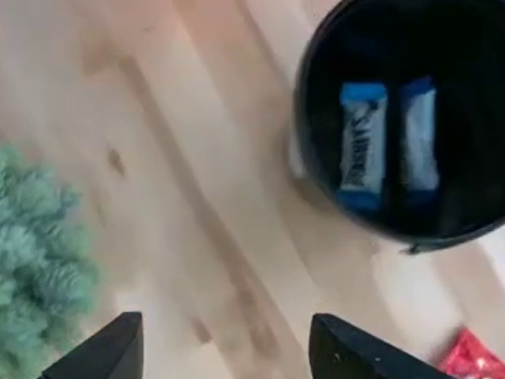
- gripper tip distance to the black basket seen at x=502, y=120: 28.1 cm
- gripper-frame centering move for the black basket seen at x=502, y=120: 18.0 cm to the right / 3.0 cm up
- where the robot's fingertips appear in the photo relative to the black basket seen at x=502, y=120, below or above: below
